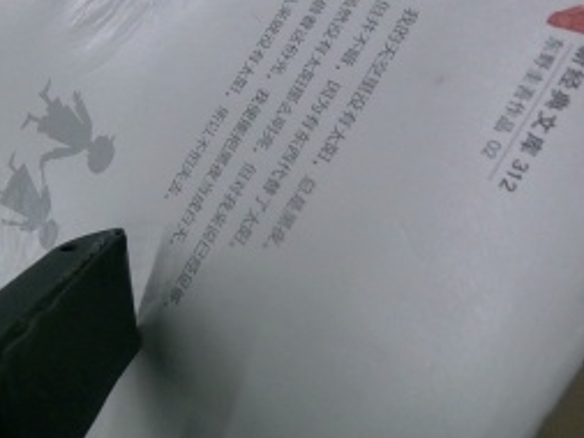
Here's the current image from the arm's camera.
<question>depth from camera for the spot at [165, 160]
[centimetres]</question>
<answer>10.2 centimetres</answer>
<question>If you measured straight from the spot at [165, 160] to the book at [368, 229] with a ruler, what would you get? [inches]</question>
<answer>1.7 inches</answer>
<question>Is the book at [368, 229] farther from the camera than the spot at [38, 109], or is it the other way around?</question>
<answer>the spot at [38, 109]</answer>
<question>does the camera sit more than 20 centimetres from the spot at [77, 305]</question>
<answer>no</answer>
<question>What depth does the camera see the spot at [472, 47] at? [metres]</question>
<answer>0.084 metres</answer>
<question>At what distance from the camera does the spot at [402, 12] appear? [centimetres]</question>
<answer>9.3 centimetres</answer>
